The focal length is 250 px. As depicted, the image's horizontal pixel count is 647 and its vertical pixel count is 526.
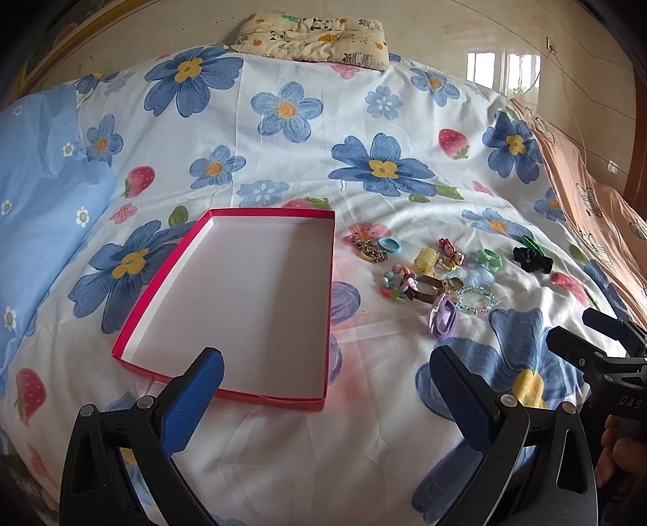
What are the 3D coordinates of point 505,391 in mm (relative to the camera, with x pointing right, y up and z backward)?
(164, -106, -169)

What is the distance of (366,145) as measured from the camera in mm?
601

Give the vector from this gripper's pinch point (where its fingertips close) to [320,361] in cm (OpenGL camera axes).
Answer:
(-0.6, -4.1, -8.5)

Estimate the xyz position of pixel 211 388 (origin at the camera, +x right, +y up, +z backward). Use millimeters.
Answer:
(-48, -46, -88)

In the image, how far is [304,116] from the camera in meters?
0.536

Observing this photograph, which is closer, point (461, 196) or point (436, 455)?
point (436, 455)

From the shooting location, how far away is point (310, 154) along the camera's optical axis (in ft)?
1.905

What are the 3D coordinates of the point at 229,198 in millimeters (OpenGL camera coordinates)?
(-211, 167, -486)

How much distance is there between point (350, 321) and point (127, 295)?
32.7 cm

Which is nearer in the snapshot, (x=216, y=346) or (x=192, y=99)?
(x=216, y=346)

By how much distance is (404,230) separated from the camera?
1.314 ft

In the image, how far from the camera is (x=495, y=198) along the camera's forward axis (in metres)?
0.570

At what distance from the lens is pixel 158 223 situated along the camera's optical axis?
1.412ft

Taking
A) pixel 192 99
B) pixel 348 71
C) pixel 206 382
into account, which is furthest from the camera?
pixel 348 71

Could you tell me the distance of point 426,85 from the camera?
1.789 ft

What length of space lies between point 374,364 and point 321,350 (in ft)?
0.165

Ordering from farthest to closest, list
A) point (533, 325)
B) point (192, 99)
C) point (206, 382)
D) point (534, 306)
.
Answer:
point (192, 99) > point (534, 306) > point (533, 325) > point (206, 382)

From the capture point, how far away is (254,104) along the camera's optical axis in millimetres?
482

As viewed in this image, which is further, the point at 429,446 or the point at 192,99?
the point at 192,99

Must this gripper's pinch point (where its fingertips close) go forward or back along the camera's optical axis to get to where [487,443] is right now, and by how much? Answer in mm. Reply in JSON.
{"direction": "back", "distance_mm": 79}

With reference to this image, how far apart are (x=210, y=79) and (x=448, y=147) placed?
0.695m

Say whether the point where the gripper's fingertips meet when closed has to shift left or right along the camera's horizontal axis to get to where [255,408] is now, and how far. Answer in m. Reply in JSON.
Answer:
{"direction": "left", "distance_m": 0.059}

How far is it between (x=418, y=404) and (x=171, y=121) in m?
0.740

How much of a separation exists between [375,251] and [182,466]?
349mm

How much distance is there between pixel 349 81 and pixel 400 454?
2.455 feet

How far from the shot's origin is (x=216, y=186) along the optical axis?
0.498m

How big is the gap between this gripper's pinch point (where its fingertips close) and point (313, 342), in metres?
0.106
